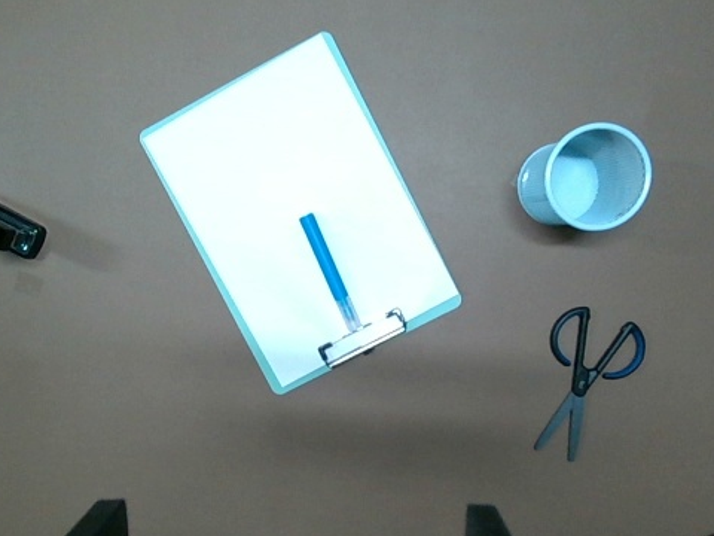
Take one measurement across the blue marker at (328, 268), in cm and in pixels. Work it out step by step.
Actual span ≈ 13.0 cm
Endpoints: (305, 215), (356, 331)
Apparent span = √((356 - 305)² + (331 - 215)²) = 127 px
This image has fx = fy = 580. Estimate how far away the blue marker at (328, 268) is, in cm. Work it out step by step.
Distance = focal length · actual span / apparent span = 580 · 13.0 / 127 = 59.4 cm
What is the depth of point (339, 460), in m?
0.623
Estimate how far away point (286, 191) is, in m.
0.592
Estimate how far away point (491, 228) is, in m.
0.588
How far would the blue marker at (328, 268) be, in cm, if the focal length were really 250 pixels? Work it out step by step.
Distance = focal length · actual span / apparent span = 250 · 13.0 / 127 = 25.6 cm
